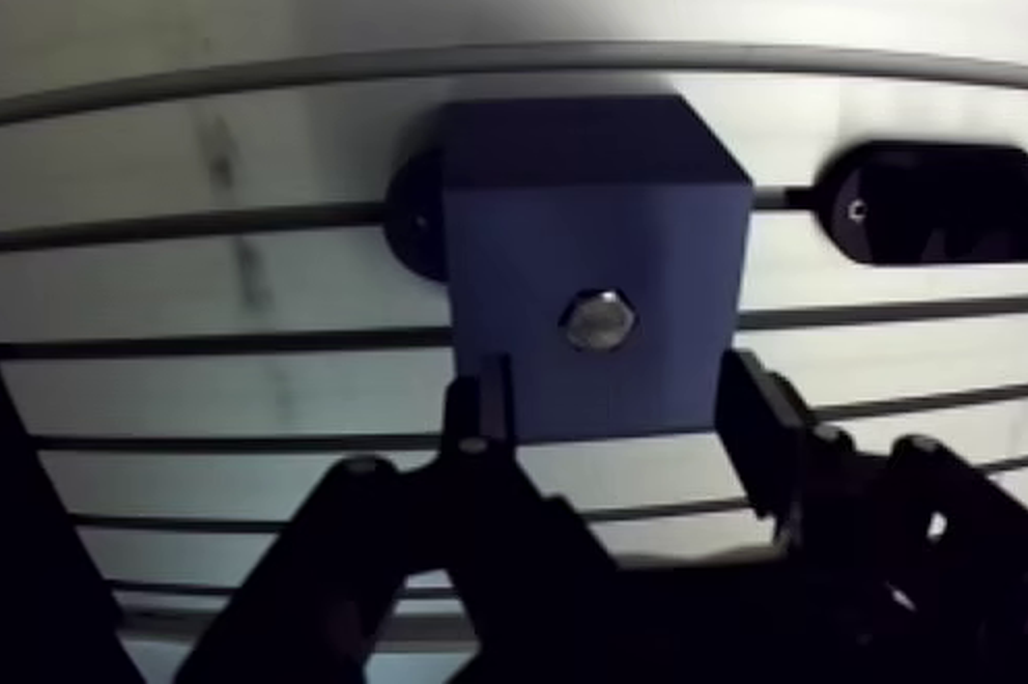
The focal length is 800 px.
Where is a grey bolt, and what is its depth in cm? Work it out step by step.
Position in the image: (597, 322)
Endpoints: (562, 321), (635, 321)
Apparent size = 635 − 562 = 73 px
Actual size ≈ 1.9 cm
Distance = focal length × actual size ÷ apparent size = 800 × 1.9 ÷ 73 = 20.8 cm
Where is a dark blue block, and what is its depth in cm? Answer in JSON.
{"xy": [597, 185], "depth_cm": 18.3}
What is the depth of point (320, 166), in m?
0.251
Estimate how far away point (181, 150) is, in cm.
24.6
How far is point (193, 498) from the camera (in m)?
0.331
